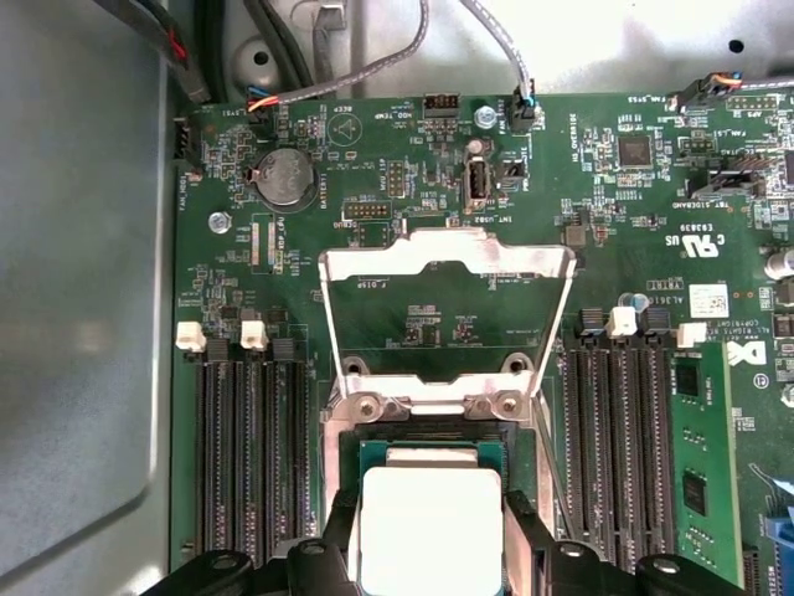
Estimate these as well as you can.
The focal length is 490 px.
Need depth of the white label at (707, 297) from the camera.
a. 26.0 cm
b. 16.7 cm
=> b. 16.7 cm
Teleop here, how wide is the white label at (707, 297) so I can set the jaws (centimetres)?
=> 1.3 cm.
